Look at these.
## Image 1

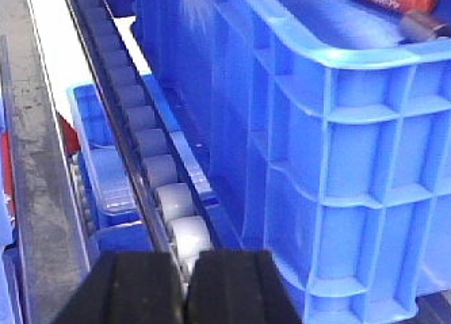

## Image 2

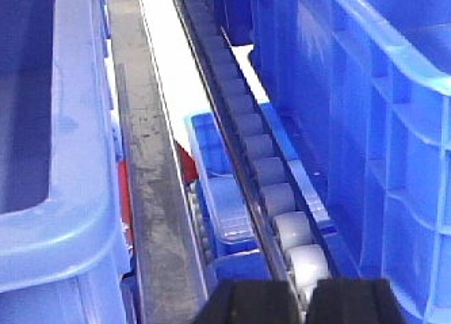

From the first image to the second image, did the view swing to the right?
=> no
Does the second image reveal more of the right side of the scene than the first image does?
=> no
